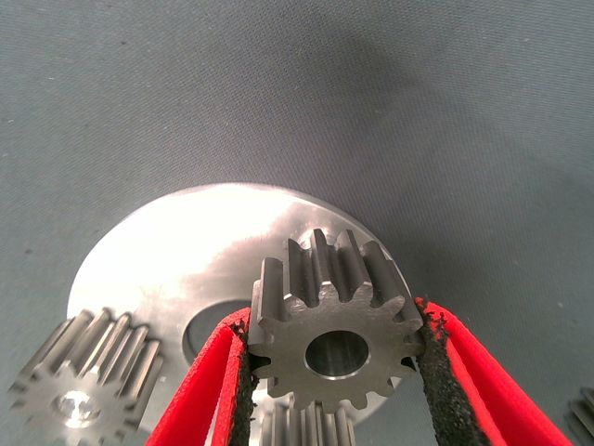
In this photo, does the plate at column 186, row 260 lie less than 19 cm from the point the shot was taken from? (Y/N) Y
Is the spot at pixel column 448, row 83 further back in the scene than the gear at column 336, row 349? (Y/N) Y
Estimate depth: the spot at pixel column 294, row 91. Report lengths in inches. 4.3 in
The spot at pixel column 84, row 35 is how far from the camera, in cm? 10.1 cm
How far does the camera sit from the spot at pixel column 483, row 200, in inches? 5.1 in
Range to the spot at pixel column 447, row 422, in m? 0.071 m
